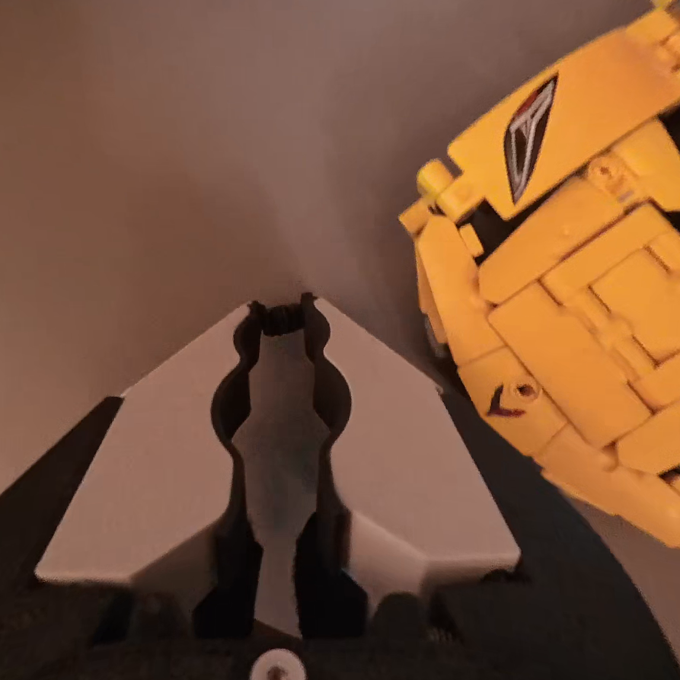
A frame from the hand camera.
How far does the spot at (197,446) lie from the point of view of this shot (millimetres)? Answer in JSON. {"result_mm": 81}
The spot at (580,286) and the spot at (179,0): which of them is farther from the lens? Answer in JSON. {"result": "spot at (179,0)"}
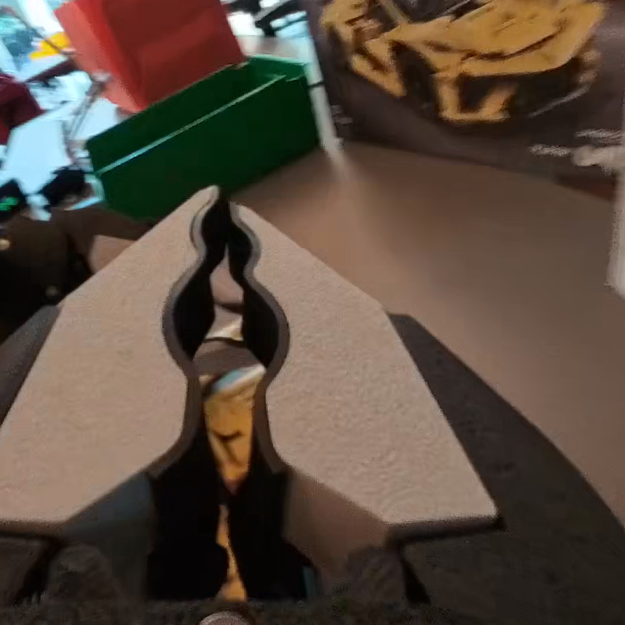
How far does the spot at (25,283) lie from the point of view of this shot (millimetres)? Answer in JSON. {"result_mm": 266}
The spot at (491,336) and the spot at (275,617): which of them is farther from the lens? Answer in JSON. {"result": "spot at (491,336)"}
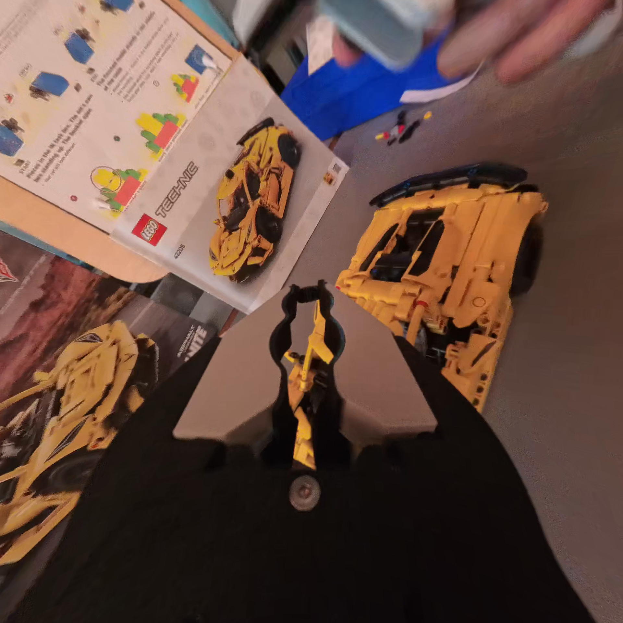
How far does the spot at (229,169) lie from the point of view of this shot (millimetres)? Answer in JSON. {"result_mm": 321}
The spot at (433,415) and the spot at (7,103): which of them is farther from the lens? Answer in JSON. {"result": "spot at (7,103)"}
